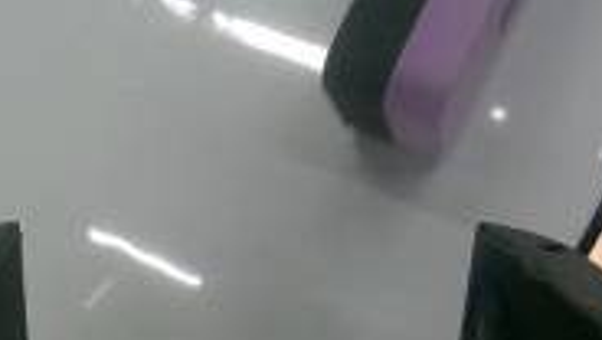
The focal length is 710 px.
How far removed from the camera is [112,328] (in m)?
0.21

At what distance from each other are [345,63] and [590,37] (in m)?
0.07

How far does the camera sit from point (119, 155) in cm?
22.0

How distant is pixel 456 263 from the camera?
0.19 metres

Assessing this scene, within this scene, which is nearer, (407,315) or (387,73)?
(387,73)

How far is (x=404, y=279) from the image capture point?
0.643 feet

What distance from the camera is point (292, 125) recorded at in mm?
210

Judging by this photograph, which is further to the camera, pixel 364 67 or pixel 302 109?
pixel 302 109

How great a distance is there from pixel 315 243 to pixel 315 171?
21 mm

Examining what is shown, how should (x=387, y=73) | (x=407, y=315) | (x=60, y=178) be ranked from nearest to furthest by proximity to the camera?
1. (x=387, y=73)
2. (x=407, y=315)
3. (x=60, y=178)

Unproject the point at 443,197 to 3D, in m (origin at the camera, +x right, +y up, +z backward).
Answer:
(0.037, -0.008, -0.198)

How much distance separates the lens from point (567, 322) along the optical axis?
0.282ft

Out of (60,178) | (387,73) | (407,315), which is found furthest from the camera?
(60,178)

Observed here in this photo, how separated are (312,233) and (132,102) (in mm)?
71

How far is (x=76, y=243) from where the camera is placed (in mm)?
217

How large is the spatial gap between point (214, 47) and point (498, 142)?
0.284 ft

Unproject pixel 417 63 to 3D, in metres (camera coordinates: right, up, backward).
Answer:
(0.023, 0.022, -0.156)

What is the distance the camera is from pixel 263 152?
0.21m

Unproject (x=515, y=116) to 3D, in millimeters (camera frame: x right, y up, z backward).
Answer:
(54, 14, -199)

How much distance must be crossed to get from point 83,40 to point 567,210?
0.15 metres

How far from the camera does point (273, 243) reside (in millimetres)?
205

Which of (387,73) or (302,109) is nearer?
(387,73)

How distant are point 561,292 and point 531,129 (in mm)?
116
